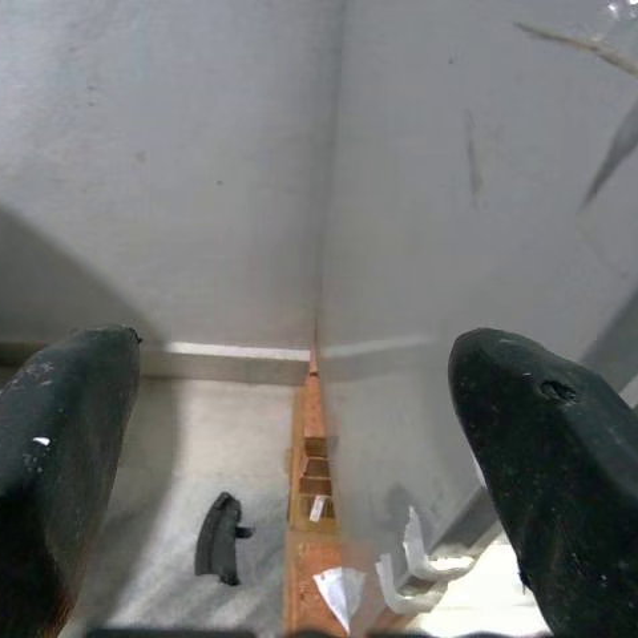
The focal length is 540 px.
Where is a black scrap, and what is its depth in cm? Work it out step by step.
Location: (218, 538)
Edges: (214, 574), (235, 497)
Apparent span = sqrt((235 - 214)^2 + (574 - 497)^2) = 80 px
Real span: about 10.9 cm
Distance from the camera = focal length * real span / apparent span = 540 * 10.9 / 80 = 73.6 cm
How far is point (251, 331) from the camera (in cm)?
83.7
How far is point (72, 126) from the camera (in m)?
0.601
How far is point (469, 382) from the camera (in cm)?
9.4
